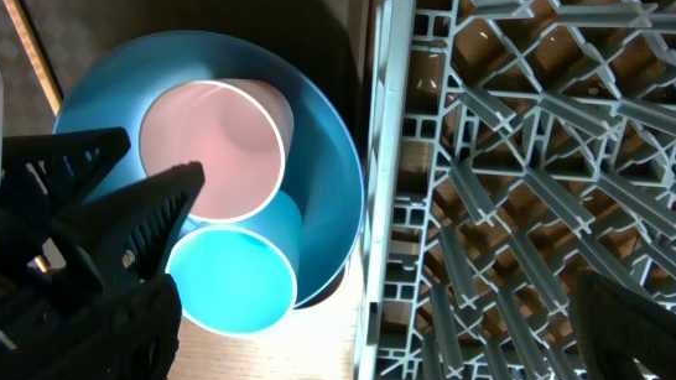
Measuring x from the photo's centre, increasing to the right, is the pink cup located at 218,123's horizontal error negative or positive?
Negative.
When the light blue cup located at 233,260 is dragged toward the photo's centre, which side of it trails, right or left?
Left.
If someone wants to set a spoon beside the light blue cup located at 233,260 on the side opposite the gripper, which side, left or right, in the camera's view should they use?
Left.
